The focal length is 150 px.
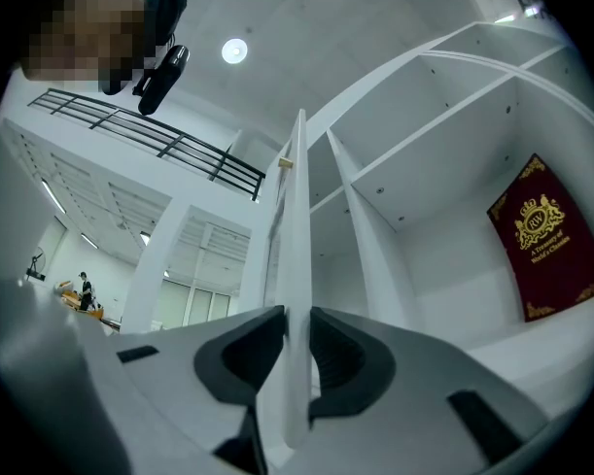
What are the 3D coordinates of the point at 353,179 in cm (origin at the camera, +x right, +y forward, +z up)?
(10.7, 25.7, 11.0)

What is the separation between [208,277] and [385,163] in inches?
201.43

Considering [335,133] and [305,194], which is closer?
[305,194]

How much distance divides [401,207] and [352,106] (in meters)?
0.359

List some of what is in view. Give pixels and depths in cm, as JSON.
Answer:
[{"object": "cabinet door", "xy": [297, 230], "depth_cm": 13.6}]

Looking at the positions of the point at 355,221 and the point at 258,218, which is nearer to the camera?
the point at 355,221

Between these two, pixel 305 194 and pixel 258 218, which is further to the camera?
pixel 258 218

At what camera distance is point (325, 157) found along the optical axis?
1.731 feet

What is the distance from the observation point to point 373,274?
174 mm

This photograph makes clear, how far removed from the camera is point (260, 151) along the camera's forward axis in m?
3.684

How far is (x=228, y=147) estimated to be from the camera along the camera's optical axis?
283.1 centimetres

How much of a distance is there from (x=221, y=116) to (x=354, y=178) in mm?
4209

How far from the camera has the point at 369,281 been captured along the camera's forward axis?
16.5cm

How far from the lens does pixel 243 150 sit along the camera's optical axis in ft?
11.455

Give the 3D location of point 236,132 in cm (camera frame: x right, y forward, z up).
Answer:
(-153.0, 308.2, 265.7)

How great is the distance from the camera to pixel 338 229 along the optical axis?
1.276 ft

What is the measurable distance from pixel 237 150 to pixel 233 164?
1.475m

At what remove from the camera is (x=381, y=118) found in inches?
14.59
